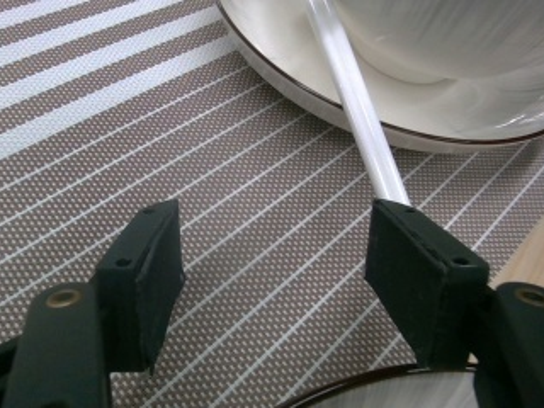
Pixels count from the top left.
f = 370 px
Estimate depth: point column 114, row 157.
About 14.0 cm from the camera.

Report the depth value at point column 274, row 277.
13.1 cm or so.

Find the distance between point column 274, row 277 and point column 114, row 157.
approx 7.7 cm

